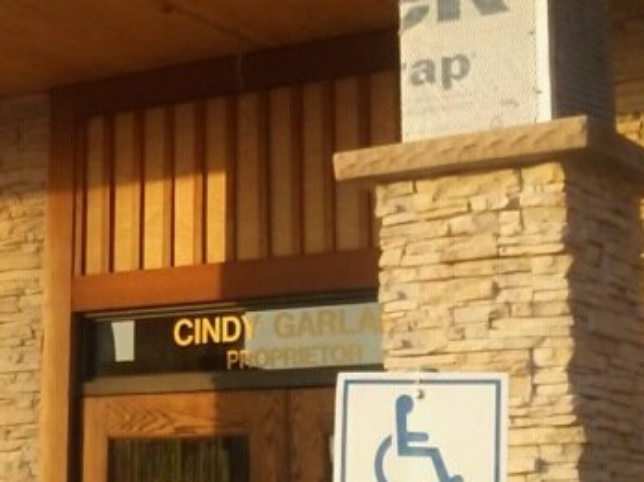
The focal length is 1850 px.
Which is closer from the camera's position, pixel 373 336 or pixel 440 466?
pixel 440 466

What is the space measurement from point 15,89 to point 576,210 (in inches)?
189

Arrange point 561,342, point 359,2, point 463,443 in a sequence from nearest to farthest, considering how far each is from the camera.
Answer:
point 463,443 < point 561,342 < point 359,2

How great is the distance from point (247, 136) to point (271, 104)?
0.62 ft

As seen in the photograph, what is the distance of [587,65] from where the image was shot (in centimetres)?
588

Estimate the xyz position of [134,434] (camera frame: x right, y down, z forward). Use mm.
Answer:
(-899, 934, 8907)

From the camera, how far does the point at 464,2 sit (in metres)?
5.85

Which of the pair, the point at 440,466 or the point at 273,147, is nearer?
the point at 440,466

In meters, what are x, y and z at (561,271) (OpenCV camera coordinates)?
(0.68, 0.09, 5.45)

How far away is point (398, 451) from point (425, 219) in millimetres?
1824

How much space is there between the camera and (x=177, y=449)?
28.7ft

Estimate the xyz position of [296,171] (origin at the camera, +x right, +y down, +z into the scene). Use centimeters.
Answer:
(-12, -32, 866)

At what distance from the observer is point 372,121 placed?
28.0 ft

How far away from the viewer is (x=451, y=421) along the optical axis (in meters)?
3.88

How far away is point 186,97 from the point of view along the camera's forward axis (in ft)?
29.8

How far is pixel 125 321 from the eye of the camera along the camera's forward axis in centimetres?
906

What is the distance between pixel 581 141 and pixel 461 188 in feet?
1.39

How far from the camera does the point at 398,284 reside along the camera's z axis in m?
5.72

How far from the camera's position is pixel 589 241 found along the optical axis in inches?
220

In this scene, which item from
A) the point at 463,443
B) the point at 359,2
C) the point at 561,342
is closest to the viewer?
the point at 463,443

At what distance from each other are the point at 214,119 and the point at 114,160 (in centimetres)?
63

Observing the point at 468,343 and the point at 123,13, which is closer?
the point at 468,343

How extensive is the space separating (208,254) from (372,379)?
4.87 metres
